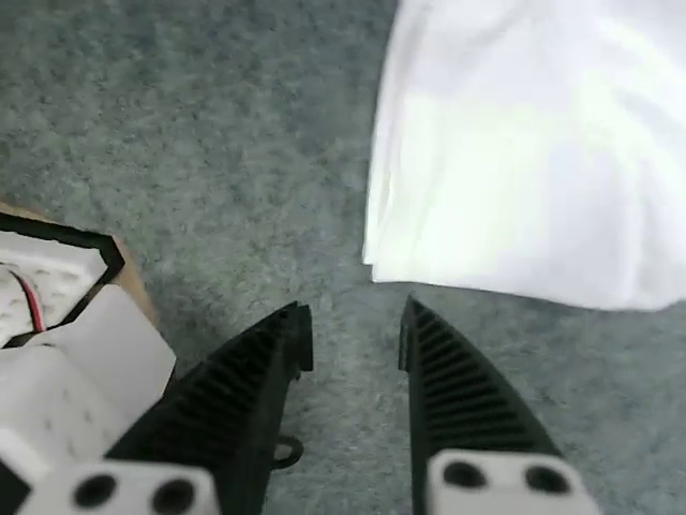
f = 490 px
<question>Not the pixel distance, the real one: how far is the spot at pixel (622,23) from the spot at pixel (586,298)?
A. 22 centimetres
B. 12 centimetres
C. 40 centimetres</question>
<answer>B. 12 centimetres</answer>
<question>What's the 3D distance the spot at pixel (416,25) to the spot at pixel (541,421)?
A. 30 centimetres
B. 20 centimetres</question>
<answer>B. 20 centimetres</answer>
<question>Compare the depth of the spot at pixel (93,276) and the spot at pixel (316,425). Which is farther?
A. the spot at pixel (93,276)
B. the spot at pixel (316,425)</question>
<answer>B. the spot at pixel (316,425)</answer>
